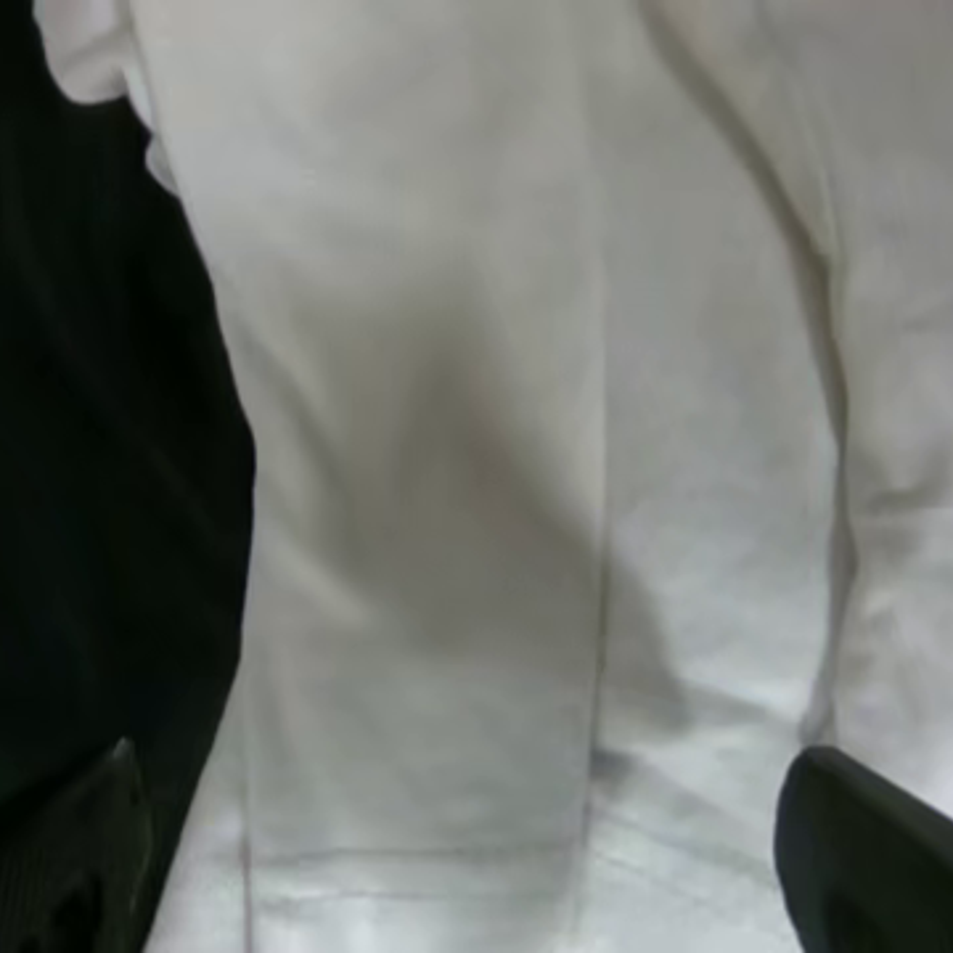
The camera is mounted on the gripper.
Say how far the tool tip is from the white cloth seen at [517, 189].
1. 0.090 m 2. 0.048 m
1.

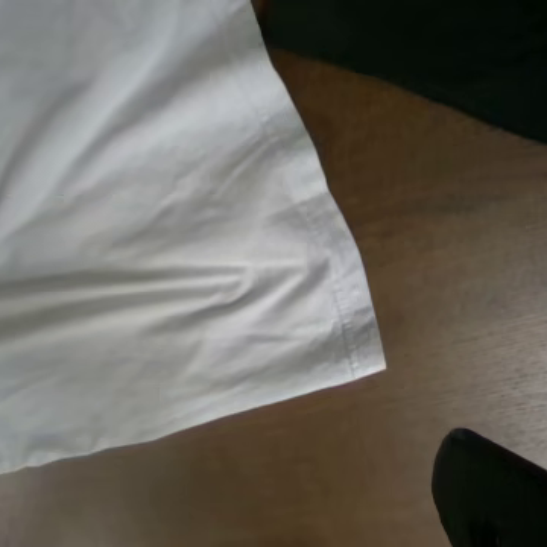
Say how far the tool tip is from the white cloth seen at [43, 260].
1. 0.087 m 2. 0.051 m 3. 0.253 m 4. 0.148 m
3.

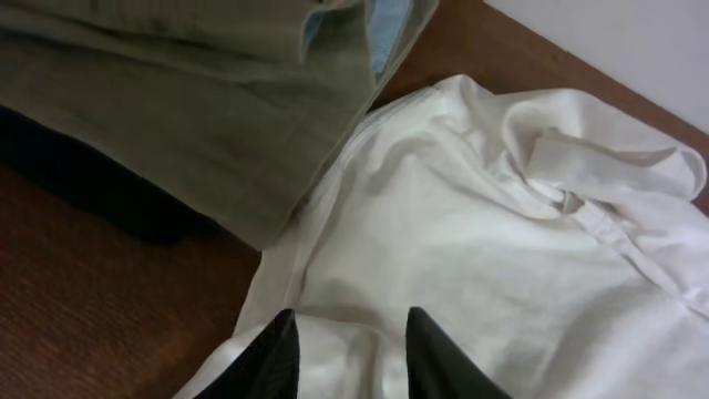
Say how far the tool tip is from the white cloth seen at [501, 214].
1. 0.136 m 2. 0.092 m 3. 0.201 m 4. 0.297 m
1.

